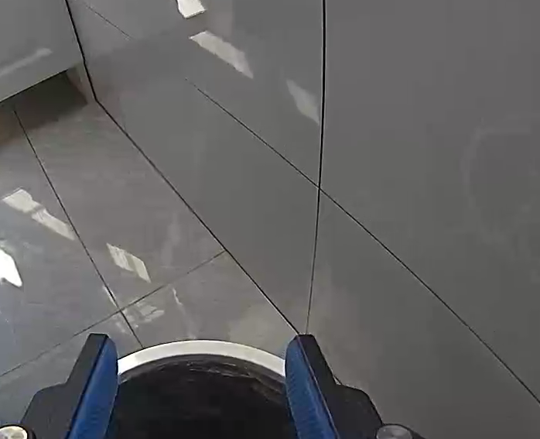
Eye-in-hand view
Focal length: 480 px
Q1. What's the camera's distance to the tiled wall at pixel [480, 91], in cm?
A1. Looks like 23.2 cm.

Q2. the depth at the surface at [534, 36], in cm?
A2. Close to 18.6 cm.

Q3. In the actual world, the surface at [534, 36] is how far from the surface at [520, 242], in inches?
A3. My estimate is 4.8 in.

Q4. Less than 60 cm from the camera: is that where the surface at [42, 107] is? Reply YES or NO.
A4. NO

